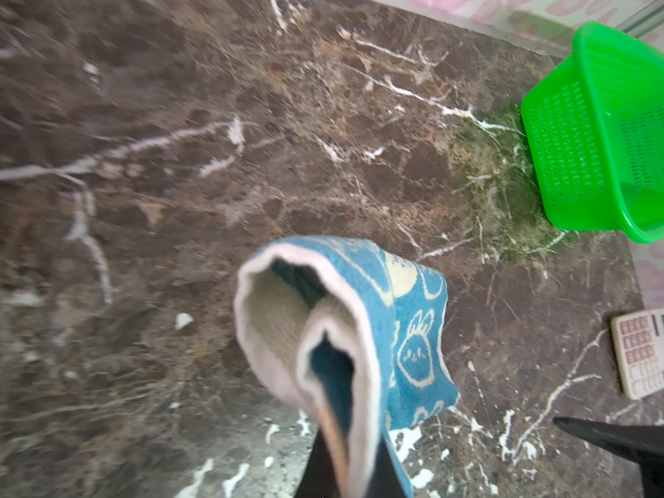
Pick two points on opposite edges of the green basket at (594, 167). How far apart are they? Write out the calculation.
Actual span ≈ 25.1 cm
Edges: (585, 24), (638, 242)
Apparent span = √((638 − 585)² + (242 − 24)²) = 224 px
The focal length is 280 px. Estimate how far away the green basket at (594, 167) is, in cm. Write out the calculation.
Depth = focal length × actual span ÷ apparent span = 280 × 25.1 ÷ 224 = 31.4 cm
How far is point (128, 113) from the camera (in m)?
0.20
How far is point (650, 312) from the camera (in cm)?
47.2
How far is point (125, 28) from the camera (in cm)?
20.5
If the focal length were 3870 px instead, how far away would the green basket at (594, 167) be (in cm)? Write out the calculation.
Depth = focal length × actual span ÷ apparent span = 3870 × 25.1 ÷ 224 = 433.6 cm
